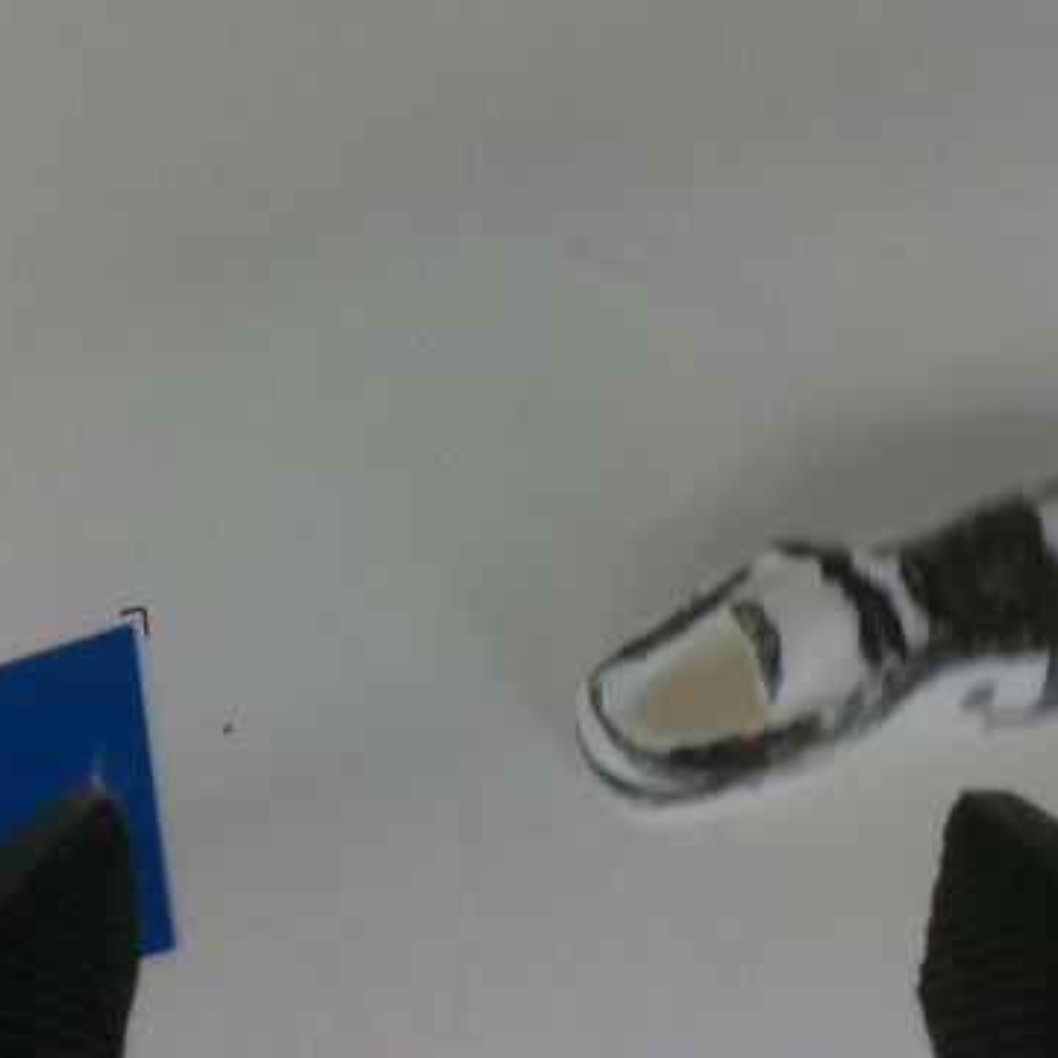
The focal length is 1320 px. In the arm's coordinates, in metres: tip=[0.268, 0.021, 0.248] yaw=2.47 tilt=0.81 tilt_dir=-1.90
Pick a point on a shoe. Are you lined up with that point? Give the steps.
Shoe: pixel (900, 636)
Spot straight below the gripper: (805, 1031)
Gap right in the image ≈ 0.035 m
Gap up in the image ≈ 0.075 m
Image right, in the arm's axes = (cos(yaw), sin(yaw)) = (cos(2.47), sin(2.47)) = (-0.783, 0.622)
Image up, in the arm's axes = (-sin(yaw), cos(yaw)) = (-0.622, -0.783)
Move = gap right × image right + gap up × image up = 0.035 × (-0.783, 0.622) + 0.075 × (-0.622, -0.783) = (-0.074, -0.037) m
New position = tip + move = (0.268, 0.021) + (-0.074, -0.037) = (0.194, -0.016) m
Distance to move = √((-0.074)² + (-0.037)²) = 0.083 m
Lined up (within 0.02 m)? 0.083 ≥ 0.02, so no
